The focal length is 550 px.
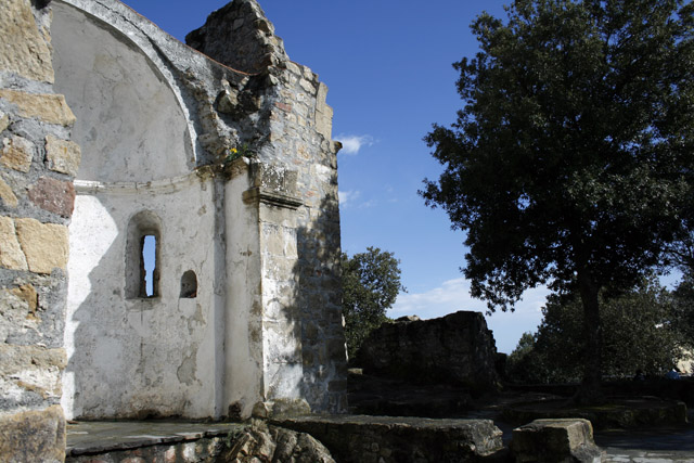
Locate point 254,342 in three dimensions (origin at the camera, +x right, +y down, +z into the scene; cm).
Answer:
(-93, 111, 551)

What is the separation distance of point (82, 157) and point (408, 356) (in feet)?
29.6

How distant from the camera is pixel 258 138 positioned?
664cm

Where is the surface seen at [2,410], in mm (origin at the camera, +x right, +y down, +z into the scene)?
(-1217, 633, 1938)

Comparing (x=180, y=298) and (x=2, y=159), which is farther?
(x=180, y=298)

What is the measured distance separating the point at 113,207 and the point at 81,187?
16.4 inches

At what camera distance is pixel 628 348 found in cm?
1678

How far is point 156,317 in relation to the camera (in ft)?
20.6

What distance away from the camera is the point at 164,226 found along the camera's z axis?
6473mm

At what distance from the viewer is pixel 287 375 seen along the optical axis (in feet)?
18.4

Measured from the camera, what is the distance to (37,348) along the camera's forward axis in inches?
81.0

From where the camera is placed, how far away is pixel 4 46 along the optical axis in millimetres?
2213

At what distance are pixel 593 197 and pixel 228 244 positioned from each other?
6020 mm

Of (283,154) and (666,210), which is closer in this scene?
(283,154)

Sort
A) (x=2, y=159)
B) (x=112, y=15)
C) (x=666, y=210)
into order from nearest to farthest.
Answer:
(x=2, y=159)
(x=112, y=15)
(x=666, y=210)

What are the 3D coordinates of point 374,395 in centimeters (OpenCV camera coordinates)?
(54, 323, 1080)

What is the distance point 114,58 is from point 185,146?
1.39 meters

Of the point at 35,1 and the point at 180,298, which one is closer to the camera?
the point at 35,1

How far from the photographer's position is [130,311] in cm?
640

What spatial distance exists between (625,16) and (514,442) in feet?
29.9

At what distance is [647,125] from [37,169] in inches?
403

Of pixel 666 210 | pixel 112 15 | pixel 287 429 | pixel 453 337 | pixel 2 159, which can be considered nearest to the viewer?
pixel 2 159

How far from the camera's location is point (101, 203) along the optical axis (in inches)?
259
